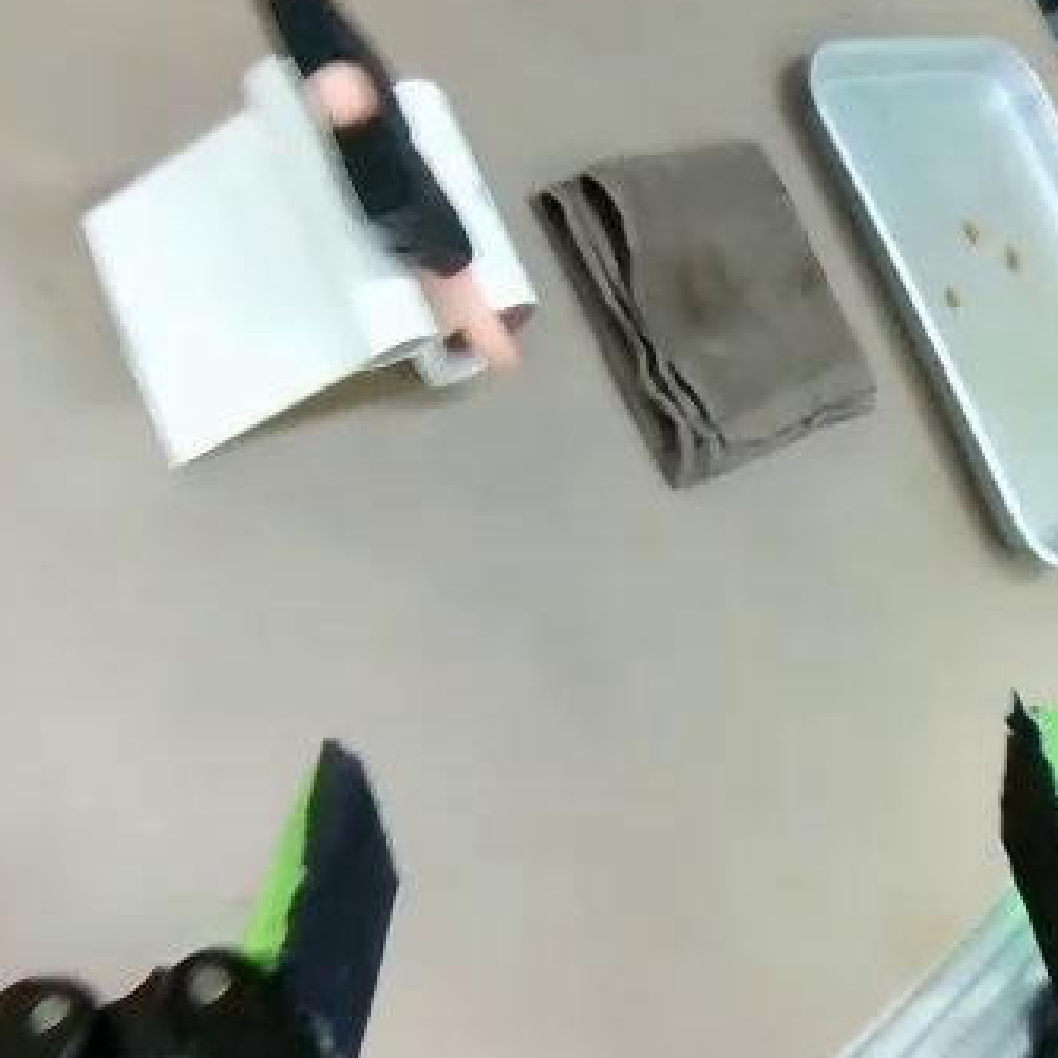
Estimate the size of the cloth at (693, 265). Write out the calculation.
Actual span ≈ 16.1 cm
Opposite edges: (645, 160), (776, 448)
Span in the image = √((776 − 645)² + (448 − 160)²) = 316 px
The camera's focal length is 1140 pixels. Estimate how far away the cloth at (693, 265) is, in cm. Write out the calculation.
Distance = focal length × actual span / span in the image = 1140 × 16.1 / 316 = 58.1 cm
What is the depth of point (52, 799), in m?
0.320
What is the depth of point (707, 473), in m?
0.539
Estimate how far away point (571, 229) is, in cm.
51.9
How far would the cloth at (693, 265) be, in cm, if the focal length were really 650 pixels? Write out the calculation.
Distance = focal length × actual span / span in the image = 650 × 16.1 / 316 = 33.1 cm
